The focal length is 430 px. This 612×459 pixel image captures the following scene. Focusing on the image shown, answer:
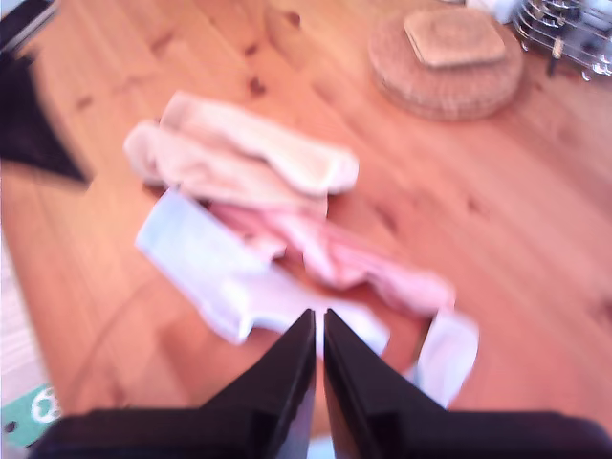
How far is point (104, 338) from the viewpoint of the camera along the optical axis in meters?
0.362

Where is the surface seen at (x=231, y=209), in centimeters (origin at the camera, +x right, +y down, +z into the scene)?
(-7.7, -2.1, 41.3)

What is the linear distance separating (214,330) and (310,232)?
118 mm

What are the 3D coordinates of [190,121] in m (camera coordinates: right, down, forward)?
(-0.128, -0.115, 0.455)

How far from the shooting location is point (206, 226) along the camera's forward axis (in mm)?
388

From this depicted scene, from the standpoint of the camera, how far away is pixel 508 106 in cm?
51.2

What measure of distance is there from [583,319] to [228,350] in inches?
11.83

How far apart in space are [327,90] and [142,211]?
0.858 feet

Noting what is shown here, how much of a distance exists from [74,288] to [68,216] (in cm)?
8.3

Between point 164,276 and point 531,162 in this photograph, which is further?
point 531,162

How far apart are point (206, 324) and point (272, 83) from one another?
0.315m

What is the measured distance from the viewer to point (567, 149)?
0.474 m

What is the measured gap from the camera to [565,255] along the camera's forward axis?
40.2 cm

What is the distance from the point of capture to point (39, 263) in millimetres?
400

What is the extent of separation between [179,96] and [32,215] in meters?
0.190

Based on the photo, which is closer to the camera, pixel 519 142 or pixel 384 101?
pixel 519 142

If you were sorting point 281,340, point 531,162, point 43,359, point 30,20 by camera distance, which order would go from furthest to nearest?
point 531,162 > point 43,359 > point 30,20 > point 281,340

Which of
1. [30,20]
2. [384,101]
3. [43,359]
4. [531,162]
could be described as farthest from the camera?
[384,101]

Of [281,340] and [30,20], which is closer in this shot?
[281,340]

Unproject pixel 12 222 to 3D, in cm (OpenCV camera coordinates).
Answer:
(-29.3, -0.9, 42.5)

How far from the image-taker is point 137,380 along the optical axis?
344 millimetres

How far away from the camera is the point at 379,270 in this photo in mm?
361

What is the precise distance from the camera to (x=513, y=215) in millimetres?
427
